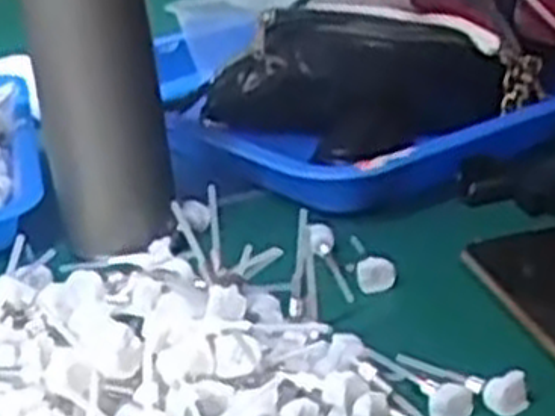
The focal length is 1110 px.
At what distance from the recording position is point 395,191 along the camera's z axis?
0.64 metres

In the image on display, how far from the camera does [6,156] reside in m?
0.73

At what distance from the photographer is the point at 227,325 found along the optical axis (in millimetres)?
458

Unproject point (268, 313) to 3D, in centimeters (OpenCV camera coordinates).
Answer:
(-0.4, 5.0, 52.0)

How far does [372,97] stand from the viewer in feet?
2.34

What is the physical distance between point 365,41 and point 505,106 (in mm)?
98

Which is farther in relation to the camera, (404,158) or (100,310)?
(404,158)

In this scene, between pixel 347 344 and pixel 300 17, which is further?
pixel 300 17

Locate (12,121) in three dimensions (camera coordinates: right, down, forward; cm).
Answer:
(-18.1, -5.9, 77.1)

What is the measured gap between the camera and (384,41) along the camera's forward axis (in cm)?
68.4

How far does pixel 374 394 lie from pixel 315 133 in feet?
1.08

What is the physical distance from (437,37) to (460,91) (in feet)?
0.13

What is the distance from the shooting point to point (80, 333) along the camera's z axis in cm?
46.9

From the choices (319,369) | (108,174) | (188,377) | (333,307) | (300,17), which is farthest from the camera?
(300,17)

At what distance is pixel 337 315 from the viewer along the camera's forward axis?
21.86 inches

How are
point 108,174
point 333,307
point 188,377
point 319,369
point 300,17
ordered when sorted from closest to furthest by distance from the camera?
point 188,377
point 319,369
point 333,307
point 108,174
point 300,17

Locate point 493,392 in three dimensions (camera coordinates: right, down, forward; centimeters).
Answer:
(8.9, 7.6, 45.4)

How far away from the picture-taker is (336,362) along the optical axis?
1.560 ft

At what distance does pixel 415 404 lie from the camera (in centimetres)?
46.0

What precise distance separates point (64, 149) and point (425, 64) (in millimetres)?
232

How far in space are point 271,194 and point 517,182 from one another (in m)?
0.15

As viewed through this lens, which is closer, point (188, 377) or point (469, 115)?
point (188, 377)

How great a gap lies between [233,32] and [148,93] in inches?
10.38
